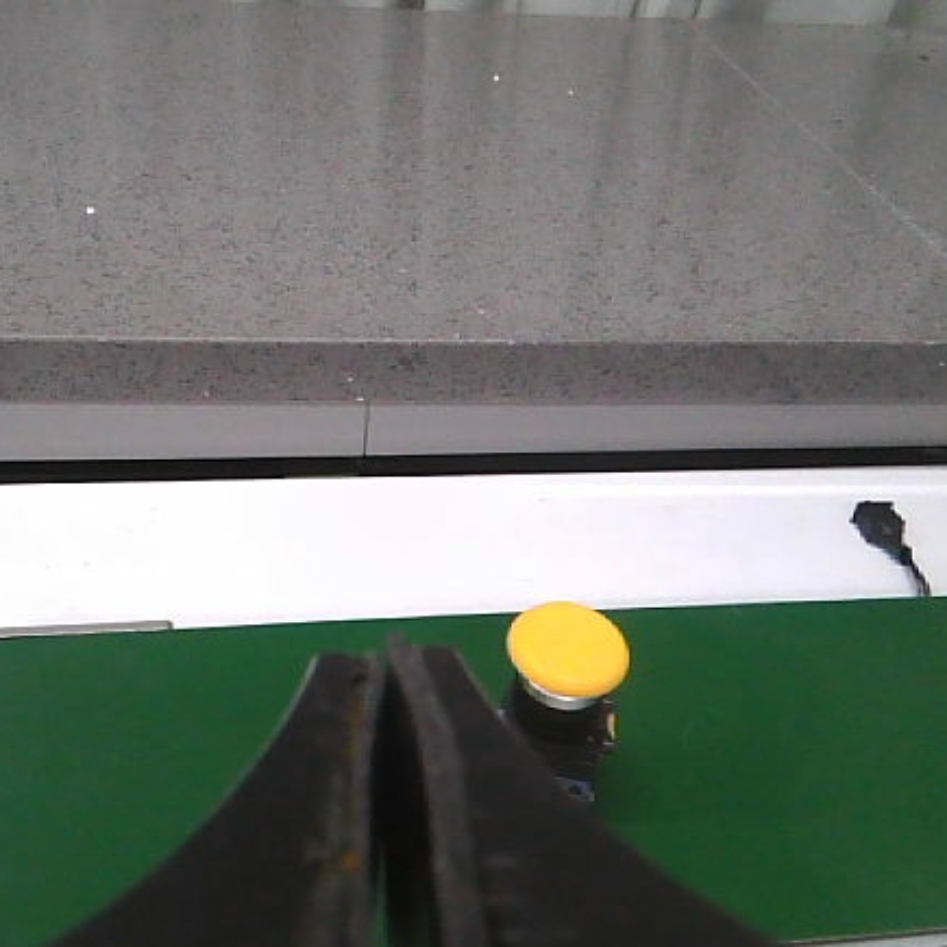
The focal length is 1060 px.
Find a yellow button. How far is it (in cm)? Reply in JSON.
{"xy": [567, 647], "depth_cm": 35.0}
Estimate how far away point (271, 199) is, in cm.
69.8
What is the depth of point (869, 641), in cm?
45.2
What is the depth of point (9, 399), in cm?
57.0
